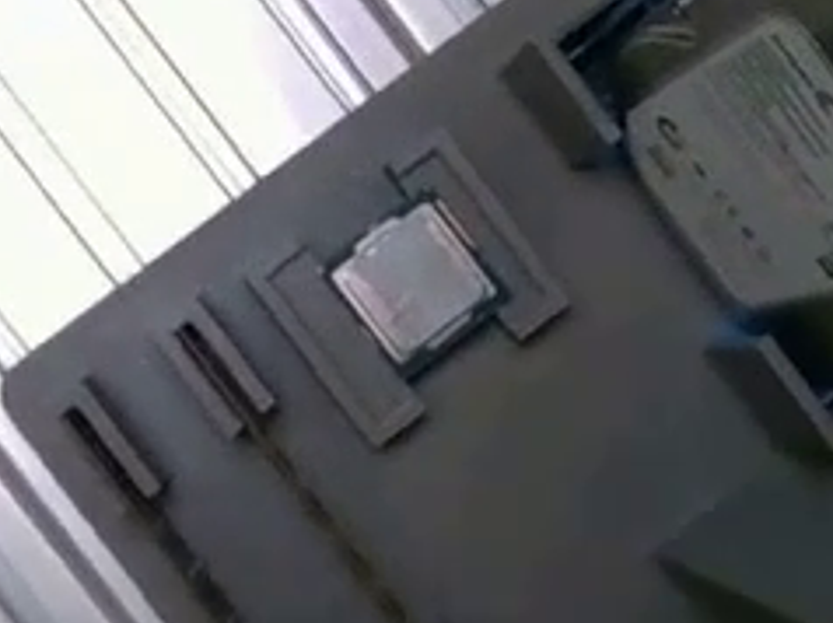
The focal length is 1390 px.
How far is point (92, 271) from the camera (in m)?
0.376
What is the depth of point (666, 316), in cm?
36.9
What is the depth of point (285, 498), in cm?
36.8
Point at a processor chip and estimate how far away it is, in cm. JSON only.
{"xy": [414, 281], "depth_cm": 35.7}
